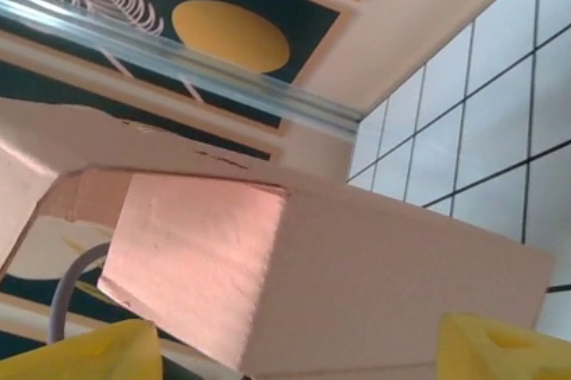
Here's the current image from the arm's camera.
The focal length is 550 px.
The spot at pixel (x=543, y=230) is 0 cm above the floor.
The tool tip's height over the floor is 22 cm.
